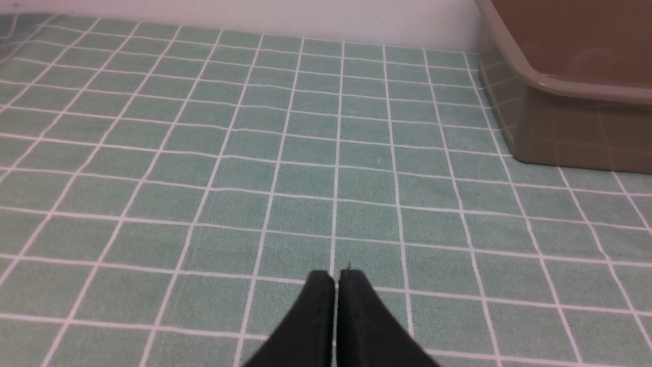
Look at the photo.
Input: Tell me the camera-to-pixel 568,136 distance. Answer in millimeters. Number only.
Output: 376
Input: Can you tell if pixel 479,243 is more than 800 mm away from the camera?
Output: No.
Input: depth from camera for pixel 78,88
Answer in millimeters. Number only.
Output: 430
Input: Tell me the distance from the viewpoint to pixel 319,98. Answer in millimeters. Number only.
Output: 460
